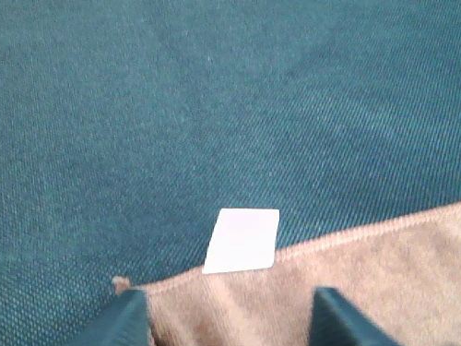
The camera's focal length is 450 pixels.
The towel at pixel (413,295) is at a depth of 19 centimetres.
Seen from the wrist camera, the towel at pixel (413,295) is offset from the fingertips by 8 centimetres right.
